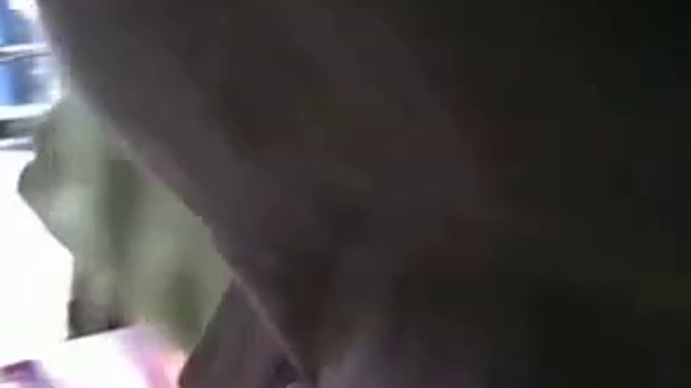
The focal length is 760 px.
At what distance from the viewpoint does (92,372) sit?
0.39 m

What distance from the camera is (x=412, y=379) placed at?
0.234ft

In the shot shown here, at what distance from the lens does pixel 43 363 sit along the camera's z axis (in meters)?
0.38

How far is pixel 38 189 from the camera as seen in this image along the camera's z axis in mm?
297
